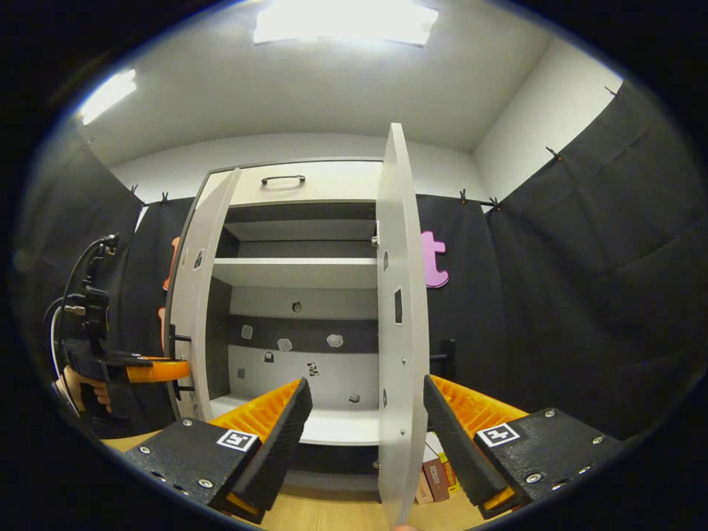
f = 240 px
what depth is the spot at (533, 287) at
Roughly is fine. Close to 0.32 m.
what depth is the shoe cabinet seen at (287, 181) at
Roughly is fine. Close to 0.22 m.
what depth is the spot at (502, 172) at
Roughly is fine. Close to 0.64 m.
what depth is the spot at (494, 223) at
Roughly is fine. Close to 0.46 m.
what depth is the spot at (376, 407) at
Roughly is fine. Close to 0.23 m.
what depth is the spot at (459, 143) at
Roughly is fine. Close to 0.80 m.
